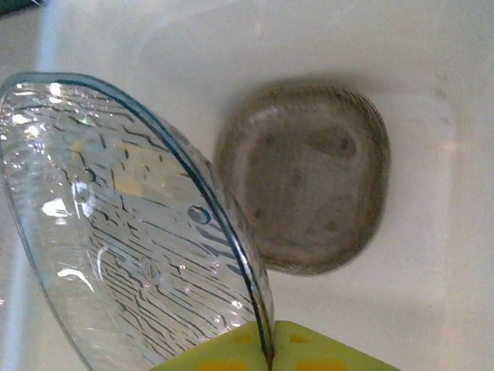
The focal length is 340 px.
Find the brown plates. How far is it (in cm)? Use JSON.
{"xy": [305, 175], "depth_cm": 28.0}
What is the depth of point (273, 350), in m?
0.074
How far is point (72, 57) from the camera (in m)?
0.184
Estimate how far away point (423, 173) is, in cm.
26.0
